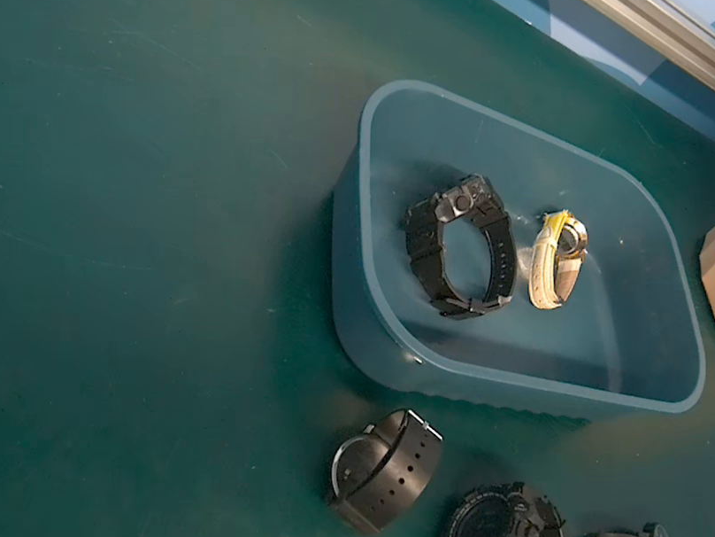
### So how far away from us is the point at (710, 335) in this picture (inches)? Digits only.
18.5

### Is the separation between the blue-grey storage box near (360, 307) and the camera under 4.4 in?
No

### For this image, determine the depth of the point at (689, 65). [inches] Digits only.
19.3

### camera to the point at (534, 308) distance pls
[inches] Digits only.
15.0

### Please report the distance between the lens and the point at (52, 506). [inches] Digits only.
9.3

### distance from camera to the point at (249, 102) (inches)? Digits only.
13.7

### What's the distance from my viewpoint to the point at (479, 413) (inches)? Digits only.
13.3

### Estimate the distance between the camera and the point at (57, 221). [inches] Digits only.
10.9

